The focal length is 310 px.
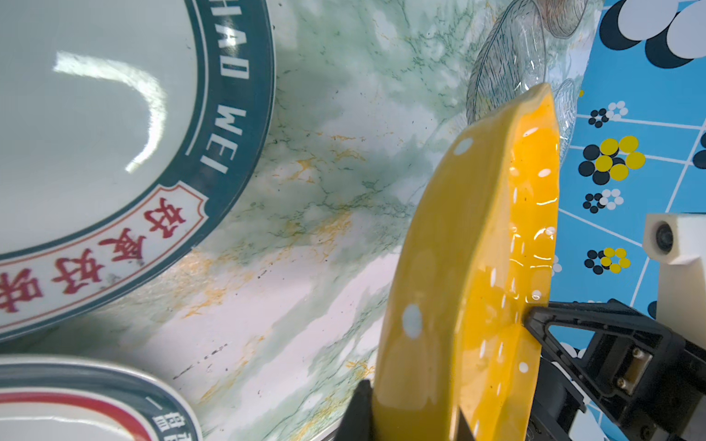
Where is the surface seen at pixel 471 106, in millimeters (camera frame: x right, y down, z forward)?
(116, -104, 287)

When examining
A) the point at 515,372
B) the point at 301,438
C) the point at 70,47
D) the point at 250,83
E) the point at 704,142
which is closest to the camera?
the point at 70,47

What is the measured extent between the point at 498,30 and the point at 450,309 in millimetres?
311

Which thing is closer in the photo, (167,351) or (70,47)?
(70,47)

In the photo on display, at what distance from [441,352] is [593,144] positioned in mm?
656

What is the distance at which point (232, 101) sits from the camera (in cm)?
14.9

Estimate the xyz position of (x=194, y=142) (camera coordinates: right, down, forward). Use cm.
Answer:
(-6.8, -3.2, 14.8)

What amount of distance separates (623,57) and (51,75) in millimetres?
714

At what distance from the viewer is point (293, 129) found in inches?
7.08

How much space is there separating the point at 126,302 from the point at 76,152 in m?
0.063

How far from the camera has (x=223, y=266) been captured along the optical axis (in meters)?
0.177

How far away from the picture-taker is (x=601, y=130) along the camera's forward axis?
513 millimetres

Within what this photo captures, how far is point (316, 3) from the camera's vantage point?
0.167 meters

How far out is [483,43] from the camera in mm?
272

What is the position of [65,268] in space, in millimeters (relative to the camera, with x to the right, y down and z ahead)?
(-108, 18, 136)

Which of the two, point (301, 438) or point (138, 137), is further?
point (301, 438)

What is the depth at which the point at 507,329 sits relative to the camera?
19.7cm

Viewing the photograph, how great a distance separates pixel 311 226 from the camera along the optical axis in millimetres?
207

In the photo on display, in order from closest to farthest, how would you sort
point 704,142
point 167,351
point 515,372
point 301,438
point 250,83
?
point 250,83 → point 167,351 → point 515,372 → point 301,438 → point 704,142

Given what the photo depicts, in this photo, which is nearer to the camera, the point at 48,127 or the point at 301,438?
the point at 48,127

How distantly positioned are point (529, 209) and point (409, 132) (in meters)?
0.108

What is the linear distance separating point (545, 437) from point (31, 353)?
40.8 cm

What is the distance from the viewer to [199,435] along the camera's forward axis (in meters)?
0.176
